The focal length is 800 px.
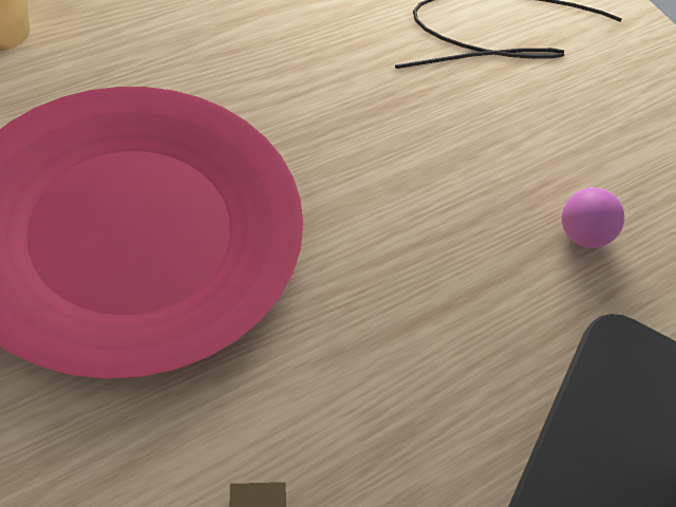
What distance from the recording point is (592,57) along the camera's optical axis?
0.693m

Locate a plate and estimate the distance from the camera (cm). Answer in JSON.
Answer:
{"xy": [138, 231], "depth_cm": 53.7}

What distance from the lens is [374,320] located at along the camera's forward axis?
1.732 ft

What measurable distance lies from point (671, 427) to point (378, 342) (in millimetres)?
190

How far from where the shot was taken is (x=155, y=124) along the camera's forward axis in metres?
0.579

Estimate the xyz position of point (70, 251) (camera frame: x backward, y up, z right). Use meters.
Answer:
(-0.523, 0.001, -0.174)

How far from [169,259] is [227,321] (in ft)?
0.214

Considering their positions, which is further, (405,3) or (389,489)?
(405,3)

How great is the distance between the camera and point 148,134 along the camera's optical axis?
0.577 meters

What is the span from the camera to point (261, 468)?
1.530 ft

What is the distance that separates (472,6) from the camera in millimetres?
709

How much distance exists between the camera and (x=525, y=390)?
51.4cm

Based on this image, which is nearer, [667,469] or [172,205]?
[667,469]

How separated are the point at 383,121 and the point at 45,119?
248 millimetres

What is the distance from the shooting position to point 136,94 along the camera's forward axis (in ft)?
1.916

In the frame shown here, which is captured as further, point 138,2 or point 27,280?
point 138,2

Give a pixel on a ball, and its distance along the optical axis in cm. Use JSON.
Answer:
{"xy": [593, 218], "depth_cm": 54.9}

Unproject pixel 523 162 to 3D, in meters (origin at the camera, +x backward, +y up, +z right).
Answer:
(-0.618, 0.070, 0.143)

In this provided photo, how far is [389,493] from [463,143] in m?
0.281
